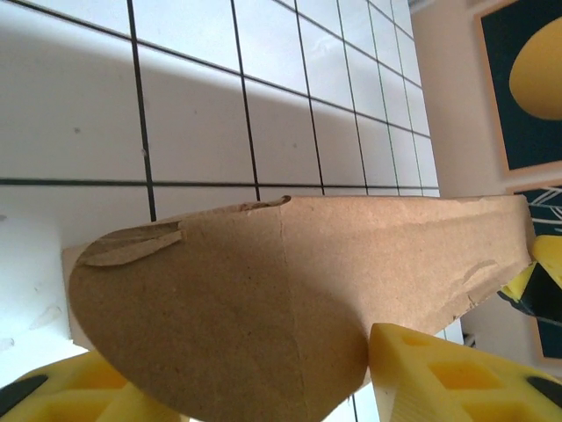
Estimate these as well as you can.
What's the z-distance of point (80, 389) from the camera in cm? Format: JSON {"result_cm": 6.1}
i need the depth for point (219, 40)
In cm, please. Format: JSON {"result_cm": 29.6}
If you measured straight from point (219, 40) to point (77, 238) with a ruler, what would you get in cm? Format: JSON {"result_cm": 20.1}
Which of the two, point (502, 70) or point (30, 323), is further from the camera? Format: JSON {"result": "point (502, 70)"}
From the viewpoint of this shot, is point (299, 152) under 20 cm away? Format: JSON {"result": false}
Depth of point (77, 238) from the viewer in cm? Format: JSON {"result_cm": 19.4}
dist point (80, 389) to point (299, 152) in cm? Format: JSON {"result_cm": 31.5}
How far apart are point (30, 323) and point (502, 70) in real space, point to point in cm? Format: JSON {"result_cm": 80.4}
